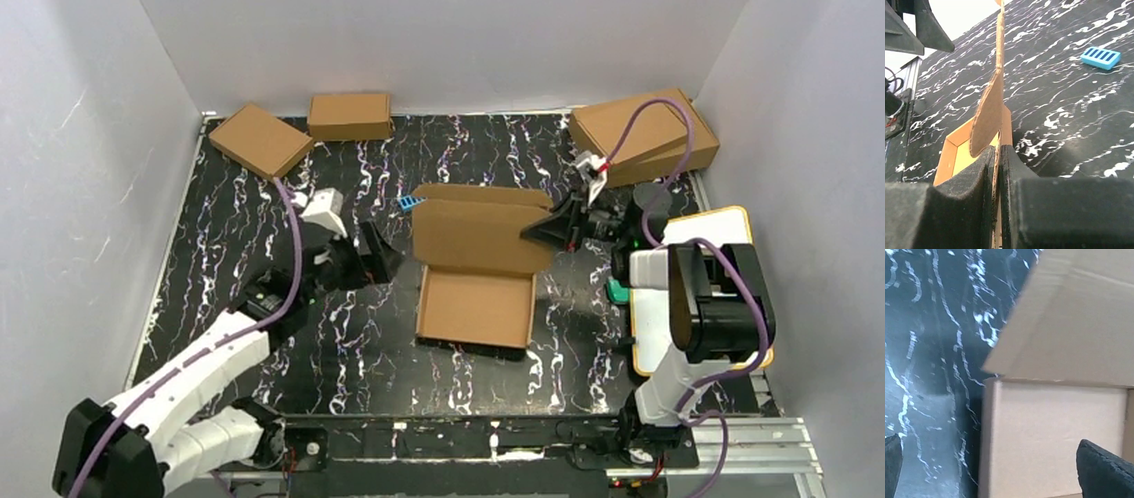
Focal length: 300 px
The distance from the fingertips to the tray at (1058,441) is 203 millimetres.
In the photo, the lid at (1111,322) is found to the right of the gripper.
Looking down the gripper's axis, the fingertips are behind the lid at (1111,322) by 118 millimetres.
